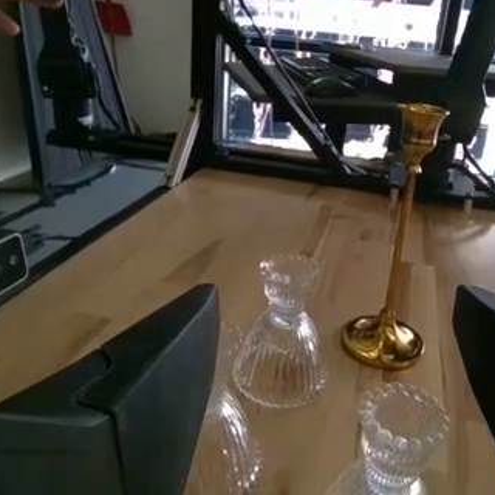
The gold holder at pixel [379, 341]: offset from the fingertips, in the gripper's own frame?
2.0 in to the right, 6.7 in down and 9.3 in forward
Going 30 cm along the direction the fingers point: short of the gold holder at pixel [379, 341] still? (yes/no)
No
